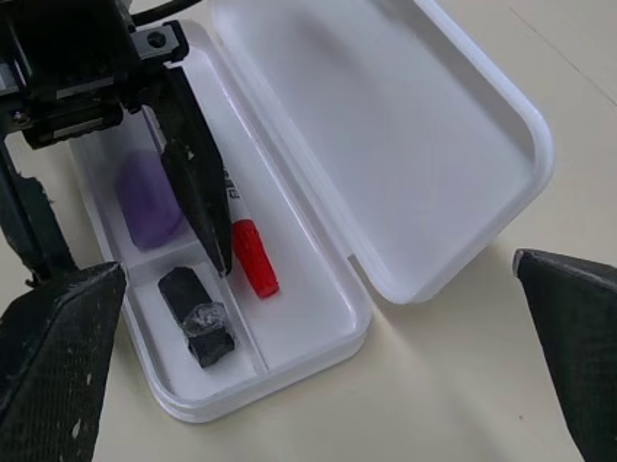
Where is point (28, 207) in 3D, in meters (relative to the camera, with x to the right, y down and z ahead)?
(-0.084, -0.007, 0.167)

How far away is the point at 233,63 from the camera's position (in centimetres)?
30.1

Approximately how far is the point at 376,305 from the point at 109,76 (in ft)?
0.454

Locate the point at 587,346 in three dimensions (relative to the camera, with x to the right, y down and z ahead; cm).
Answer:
(3.9, 1.6, 8.4)

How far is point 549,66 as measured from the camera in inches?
13.69

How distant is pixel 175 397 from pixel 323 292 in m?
0.073

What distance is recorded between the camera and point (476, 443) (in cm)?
22.0

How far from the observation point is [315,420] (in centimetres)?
21.8

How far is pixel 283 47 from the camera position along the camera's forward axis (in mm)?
270

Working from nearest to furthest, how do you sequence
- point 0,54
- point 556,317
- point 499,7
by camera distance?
point 556,317
point 0,54
point 499,7

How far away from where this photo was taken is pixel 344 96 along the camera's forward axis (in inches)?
9.42

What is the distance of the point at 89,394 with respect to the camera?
0.082m

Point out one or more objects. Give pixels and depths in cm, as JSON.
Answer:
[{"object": "slim red-capped marker", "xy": [251, 257], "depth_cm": 23.5}, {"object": "chunky lilac highlighter", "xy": [149, 198], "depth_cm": 24.1}, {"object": "flat white plastic pencil case", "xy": [422, 141], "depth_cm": 20.8}]

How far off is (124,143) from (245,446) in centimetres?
14.2

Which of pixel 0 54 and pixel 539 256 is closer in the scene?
pixel 539 256

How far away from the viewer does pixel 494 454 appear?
219 millimetres

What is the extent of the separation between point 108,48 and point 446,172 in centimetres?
11.8

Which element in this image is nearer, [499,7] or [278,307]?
[278,307]
